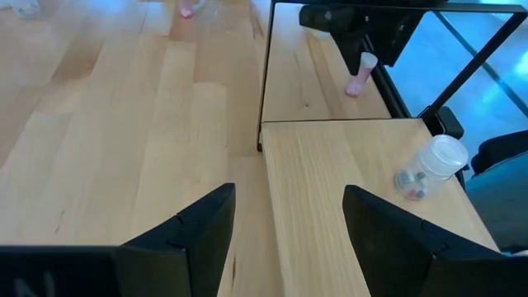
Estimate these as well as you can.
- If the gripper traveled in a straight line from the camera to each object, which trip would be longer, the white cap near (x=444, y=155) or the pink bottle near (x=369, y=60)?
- the pink bottle
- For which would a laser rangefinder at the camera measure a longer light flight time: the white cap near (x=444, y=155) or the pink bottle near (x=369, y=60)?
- the pink bottle
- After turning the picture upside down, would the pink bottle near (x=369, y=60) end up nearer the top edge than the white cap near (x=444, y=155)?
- no
